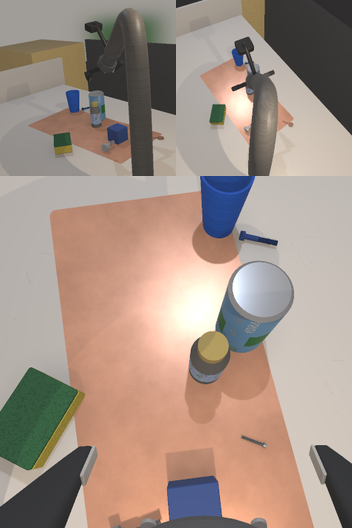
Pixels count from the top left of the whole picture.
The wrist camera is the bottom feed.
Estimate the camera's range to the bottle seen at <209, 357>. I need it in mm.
~303 mm

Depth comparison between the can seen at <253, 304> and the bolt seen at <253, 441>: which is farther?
the bolt

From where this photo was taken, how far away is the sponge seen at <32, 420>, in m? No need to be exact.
~0.36 m

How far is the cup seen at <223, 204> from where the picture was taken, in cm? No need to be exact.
~38 cm

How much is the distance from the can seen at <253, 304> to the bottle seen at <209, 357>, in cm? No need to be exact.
~7 cm

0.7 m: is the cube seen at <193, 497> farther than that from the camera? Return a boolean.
false

